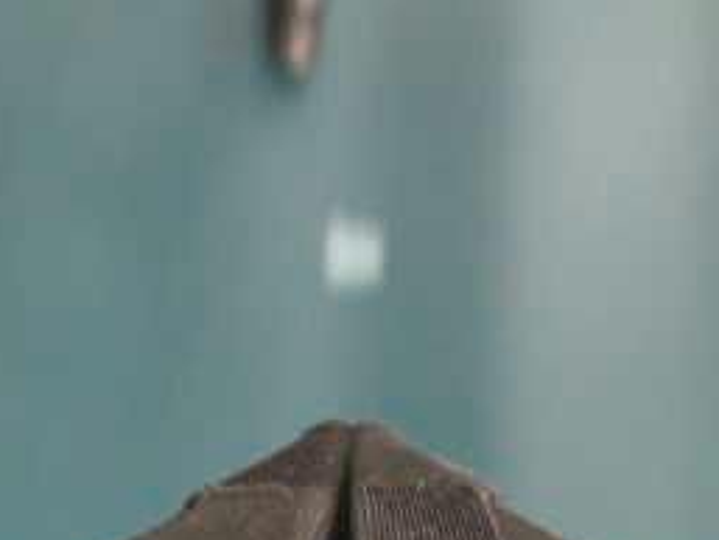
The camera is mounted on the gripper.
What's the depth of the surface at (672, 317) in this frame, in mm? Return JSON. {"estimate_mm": 391}
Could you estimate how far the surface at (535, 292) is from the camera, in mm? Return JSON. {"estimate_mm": 392}
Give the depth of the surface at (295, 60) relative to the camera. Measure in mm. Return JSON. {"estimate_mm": 415}
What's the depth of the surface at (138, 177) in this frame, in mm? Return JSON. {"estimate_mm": 398}
